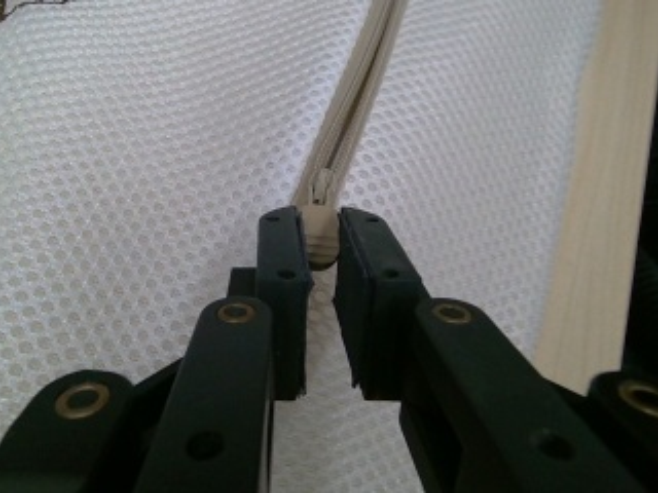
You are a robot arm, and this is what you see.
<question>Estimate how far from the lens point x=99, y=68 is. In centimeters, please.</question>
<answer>The distance from the camera to point x=99, y=68 is 14.1 centimeters.</answer>
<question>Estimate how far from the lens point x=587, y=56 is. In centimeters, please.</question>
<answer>The distance from the camera to point x=587, y=56 is 19.2 centimeters.</answer>
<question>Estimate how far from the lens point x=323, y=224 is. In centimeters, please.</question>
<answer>The distance from the camera to point x=323, y=224 is 11.4 centimeters.</answer>
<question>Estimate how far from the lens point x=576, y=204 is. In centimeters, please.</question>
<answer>The distance from the camera to point x=576, y=204 is 17.1 centimeters.</answer>
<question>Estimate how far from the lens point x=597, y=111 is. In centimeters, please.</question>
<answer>The distance from the camera to point x=597, y=111 is 18.5 centimeters.</answer>
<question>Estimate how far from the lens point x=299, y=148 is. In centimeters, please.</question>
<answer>The distance from the camera to point x=299, y=148 is 14.9 centimeters.</answer>
